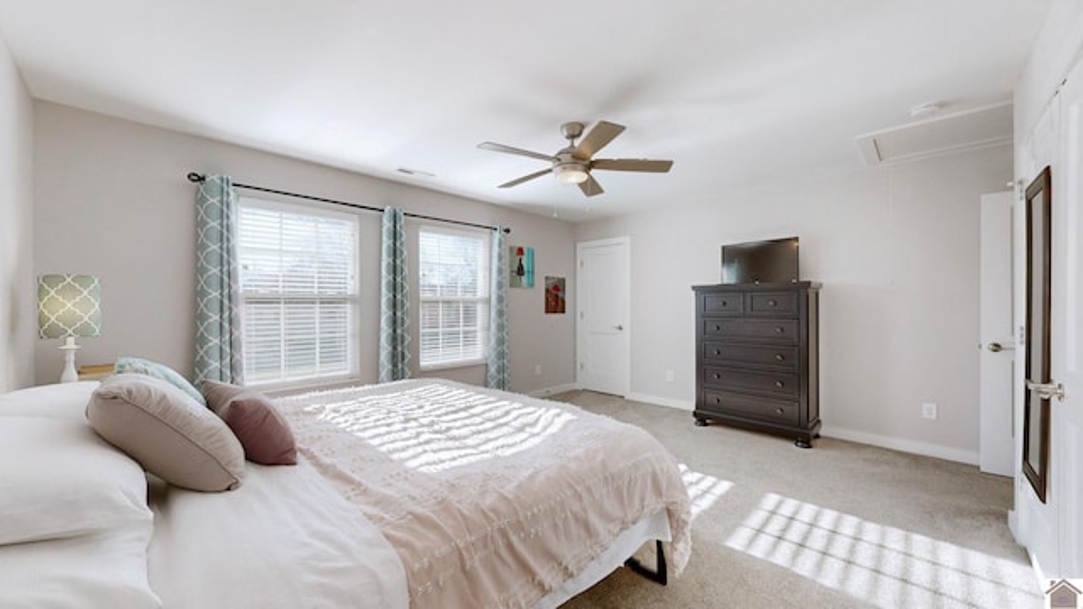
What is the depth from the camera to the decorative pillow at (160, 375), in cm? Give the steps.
Opposite edges: (114, 363), (202, 396)
Physical span across the line of sight ≈ 39.1 cm
Span in pixels = √((202 − 114)² + (396 − 363)²) = 94 px
Focal length ≈ 430 px
Depth = focal length × physical span / span in pixels = 430 × 39.1 / 94 = 178.9 cm
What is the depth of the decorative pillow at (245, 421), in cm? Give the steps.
Opposite edges: (201, 381), (297, 462)
Physical span across the line of sight ≈ 44.2 cm
Span in pixels = √((297 − 201)² + (462 − 381)²) = 126 px
Depth = focal length × physical span / span in pixels = 430 × 44.2 / 126 = 150.8 cm
